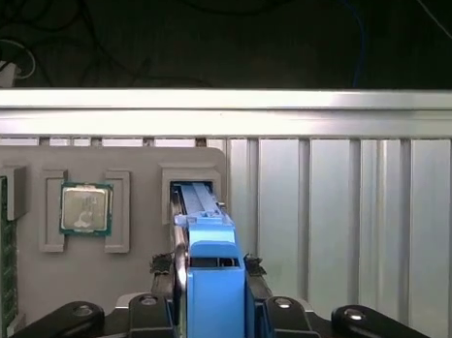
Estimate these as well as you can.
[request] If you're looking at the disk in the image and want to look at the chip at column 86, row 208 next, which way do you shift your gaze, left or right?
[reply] left
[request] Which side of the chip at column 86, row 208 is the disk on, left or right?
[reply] right
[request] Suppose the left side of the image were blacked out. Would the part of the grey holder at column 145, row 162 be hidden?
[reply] yes
